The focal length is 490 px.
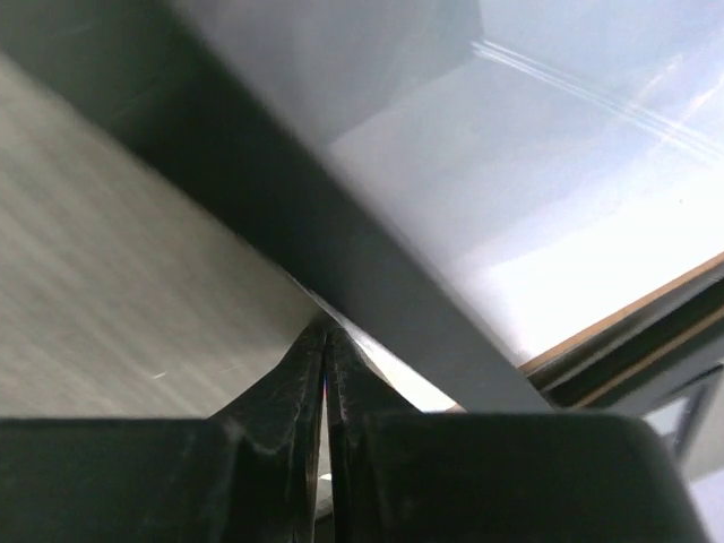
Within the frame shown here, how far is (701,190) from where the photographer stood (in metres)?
0.17

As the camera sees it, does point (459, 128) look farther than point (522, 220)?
No

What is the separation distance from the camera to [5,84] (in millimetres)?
80

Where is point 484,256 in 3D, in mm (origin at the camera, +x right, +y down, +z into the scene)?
(37, -5, 149)

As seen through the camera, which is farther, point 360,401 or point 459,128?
point 459,128

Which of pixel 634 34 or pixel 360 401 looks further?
pixel 634 34

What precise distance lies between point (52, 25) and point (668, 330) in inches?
9.00

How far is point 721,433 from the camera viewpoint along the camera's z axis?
0.35 metres

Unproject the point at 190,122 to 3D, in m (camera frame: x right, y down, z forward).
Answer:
(-0.034, -0.029, 0.094)

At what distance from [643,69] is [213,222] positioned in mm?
112

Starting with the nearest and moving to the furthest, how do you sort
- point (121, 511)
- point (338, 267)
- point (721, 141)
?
1. point (121, 511)
2. point (338, 267)
3. point (721, 141)

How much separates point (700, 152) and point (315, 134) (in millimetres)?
122

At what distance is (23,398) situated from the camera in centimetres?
12.5

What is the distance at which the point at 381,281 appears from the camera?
140mm

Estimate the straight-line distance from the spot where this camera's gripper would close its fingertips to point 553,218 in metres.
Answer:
0.08

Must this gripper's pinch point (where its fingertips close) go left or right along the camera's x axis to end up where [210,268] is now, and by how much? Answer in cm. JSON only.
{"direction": "left", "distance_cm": 2.5}

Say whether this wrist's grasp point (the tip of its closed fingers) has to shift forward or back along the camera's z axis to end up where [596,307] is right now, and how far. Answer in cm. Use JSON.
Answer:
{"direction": "forward", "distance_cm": 4.1}

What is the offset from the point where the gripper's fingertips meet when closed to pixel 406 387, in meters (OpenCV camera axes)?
(0.029, 0.022, 0.031)

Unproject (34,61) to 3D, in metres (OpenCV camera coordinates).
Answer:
(-0.055, -0.035, 0.079)

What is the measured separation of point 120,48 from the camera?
0.269 ft

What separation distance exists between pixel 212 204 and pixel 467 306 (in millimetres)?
92

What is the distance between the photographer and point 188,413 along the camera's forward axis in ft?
0.49

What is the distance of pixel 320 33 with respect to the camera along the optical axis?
0.303 ft

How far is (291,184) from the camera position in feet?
0.36

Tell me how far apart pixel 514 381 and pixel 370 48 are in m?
0.15

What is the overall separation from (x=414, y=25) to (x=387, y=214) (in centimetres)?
4.5

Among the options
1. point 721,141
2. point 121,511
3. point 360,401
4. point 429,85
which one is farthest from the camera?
point 721,141
